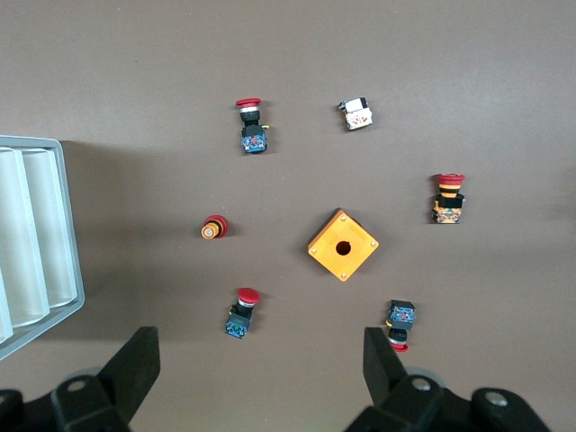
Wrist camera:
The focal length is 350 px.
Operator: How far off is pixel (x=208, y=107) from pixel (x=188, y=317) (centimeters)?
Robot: 35 centimeters
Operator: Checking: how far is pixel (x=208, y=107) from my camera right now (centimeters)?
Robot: 54 centimeters
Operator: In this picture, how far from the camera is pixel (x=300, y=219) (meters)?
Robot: 0.56 meters
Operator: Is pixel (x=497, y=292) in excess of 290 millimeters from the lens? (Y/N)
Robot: Y
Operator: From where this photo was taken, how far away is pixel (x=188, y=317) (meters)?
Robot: 0.60 meters
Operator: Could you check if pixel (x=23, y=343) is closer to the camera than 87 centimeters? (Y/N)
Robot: Y
